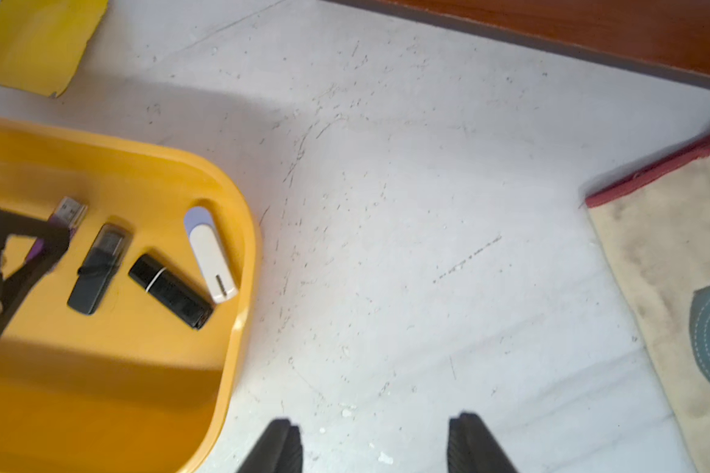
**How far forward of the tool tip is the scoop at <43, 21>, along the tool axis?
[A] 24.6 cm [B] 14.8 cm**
[A]

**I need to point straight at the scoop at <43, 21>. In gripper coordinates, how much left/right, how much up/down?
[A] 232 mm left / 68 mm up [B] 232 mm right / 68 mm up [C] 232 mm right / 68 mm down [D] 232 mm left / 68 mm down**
[A]

